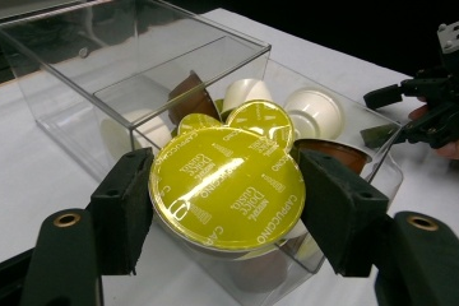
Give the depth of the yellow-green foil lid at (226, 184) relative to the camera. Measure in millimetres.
about 94 millimetres

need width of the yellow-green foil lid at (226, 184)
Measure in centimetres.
about 5.3 centimetres

